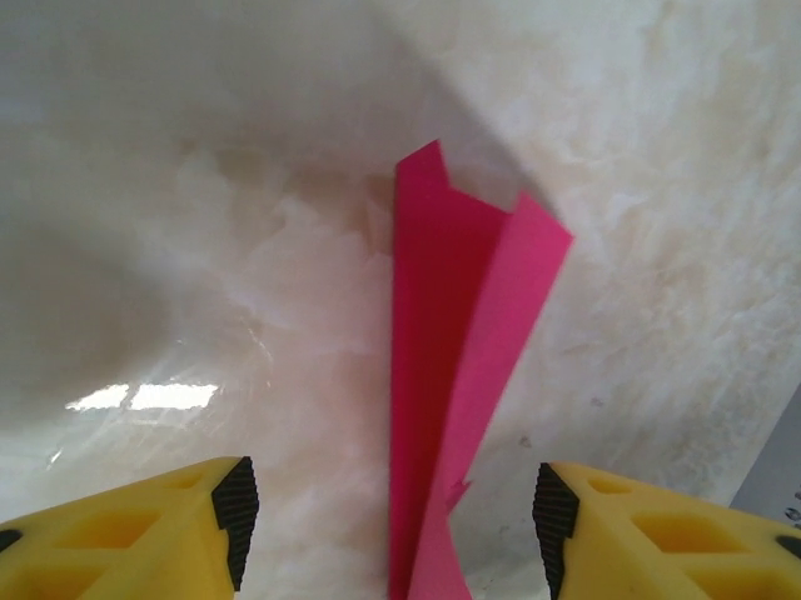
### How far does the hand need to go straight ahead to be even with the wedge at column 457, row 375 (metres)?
0.067 m

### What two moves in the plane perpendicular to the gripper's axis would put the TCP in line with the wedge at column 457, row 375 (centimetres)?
right 2.0 cm; down 2.1 cm

